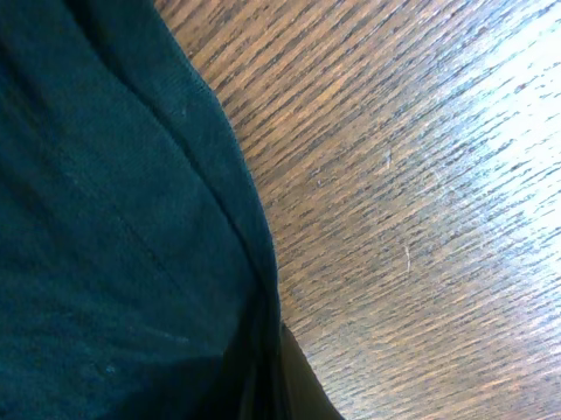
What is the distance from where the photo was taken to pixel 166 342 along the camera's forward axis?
9.7cm

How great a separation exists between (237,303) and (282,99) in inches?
1.90

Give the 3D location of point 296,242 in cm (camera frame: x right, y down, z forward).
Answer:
(0.3, 0.7, 8.4)

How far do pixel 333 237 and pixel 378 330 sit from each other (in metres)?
0.028

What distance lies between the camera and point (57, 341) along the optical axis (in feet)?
0.330

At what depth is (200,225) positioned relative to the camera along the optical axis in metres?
0.082

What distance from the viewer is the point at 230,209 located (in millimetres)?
80

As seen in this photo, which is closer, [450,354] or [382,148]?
[382,148]

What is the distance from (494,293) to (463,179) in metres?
0.030

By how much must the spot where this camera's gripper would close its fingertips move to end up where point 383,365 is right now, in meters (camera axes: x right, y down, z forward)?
(0.031, 0.005, 0.003)

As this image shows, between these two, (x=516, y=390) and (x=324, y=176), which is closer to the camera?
(x=324, y=176)

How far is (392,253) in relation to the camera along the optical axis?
0.084 m

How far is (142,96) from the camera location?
7.0cm

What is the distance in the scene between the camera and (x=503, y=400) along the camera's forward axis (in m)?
0.101

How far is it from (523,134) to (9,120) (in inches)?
3.88

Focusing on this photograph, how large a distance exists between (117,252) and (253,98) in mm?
47

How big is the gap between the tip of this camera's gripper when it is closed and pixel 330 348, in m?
0.018

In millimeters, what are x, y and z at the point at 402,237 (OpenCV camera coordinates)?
(26, 6, 82)

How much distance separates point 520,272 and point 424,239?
0.022 metres

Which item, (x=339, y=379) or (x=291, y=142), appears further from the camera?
(x=339, y=379)

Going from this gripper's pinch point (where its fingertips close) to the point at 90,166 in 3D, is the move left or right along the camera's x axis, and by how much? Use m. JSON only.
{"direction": "left", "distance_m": 0.034}

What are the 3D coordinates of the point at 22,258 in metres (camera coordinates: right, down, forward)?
(-0.063, 0.012, 0.089)

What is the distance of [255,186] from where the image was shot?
0.079m

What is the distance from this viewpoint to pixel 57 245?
86 millimetres
